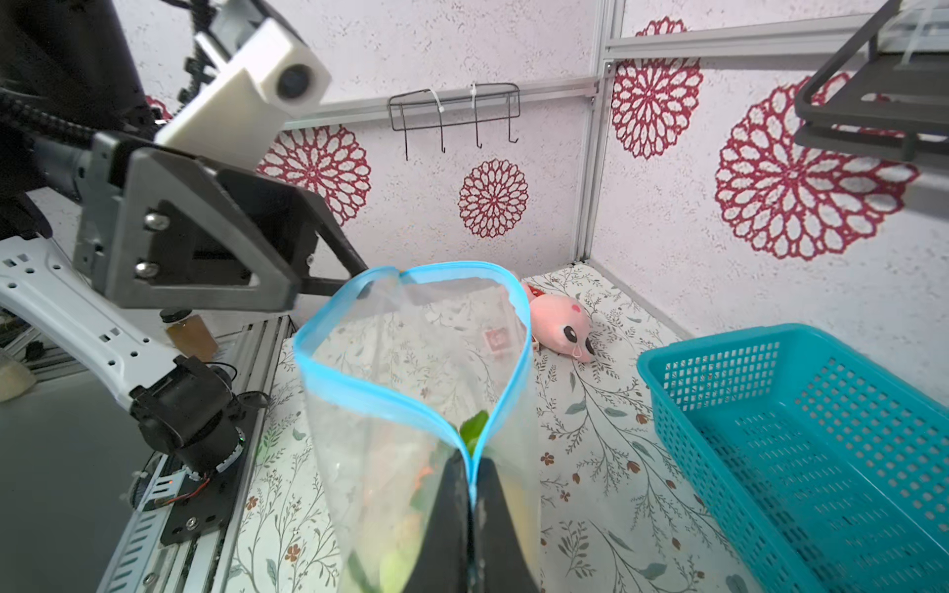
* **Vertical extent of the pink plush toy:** 9.2cm
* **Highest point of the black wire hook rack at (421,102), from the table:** 36.9cm
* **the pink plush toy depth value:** 52.9cm
